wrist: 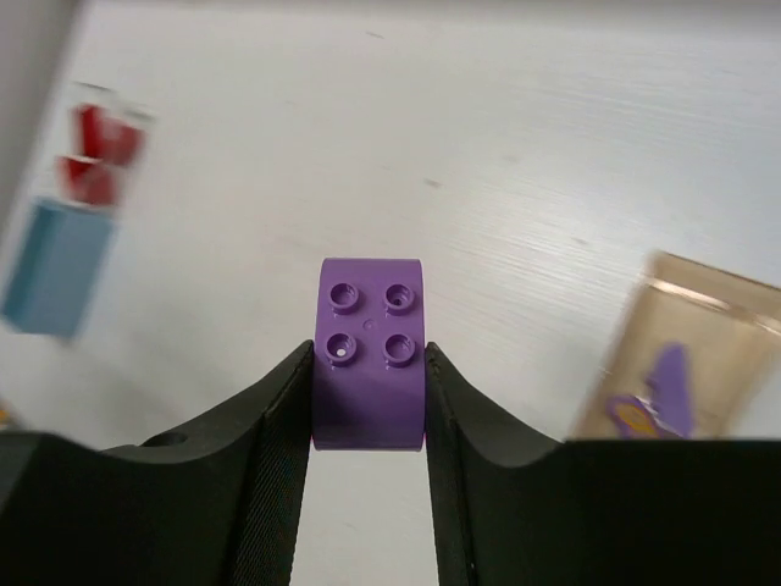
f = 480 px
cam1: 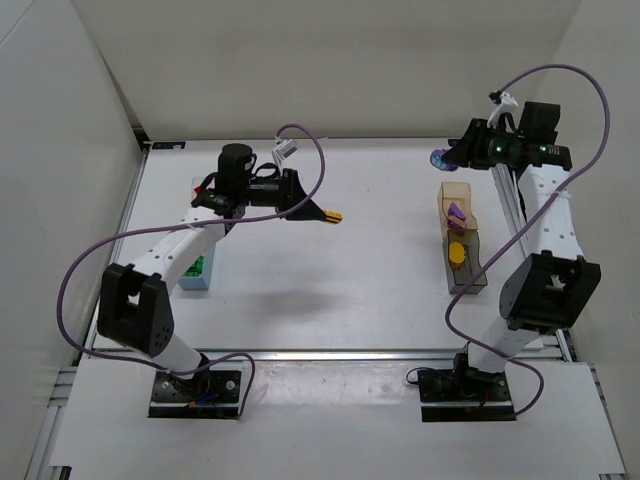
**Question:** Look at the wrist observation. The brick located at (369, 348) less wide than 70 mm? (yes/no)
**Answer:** yes

